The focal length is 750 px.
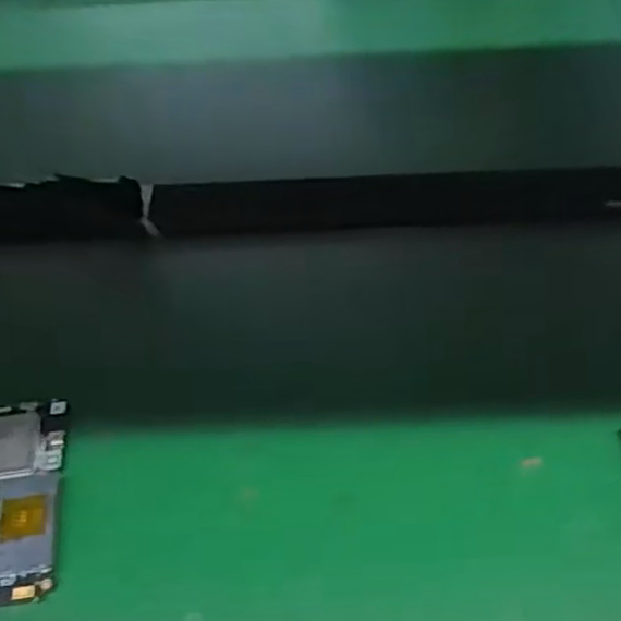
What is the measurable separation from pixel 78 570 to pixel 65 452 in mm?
74

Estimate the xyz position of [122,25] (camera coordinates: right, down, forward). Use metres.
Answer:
(-0.170, -0.253, 0.818)

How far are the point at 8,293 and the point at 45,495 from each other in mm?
177

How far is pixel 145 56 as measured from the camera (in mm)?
806

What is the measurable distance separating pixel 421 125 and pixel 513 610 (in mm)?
506

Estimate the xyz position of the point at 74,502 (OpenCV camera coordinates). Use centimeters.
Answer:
(-12.6, 10.6, 40.7)

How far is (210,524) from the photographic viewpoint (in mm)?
397

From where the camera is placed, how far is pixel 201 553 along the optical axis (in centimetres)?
38.4

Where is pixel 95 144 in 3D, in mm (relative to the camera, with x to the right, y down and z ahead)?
(-201, -145, 808)

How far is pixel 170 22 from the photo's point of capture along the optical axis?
32.04 inches

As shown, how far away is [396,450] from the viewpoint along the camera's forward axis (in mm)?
431

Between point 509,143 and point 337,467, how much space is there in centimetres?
42.6

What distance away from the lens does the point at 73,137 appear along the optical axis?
80.8 cm

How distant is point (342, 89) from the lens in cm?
76.5

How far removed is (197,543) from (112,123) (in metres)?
0.524

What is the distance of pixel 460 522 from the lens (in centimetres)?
39.6

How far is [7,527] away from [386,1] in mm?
600

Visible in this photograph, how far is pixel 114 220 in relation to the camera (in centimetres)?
56.3
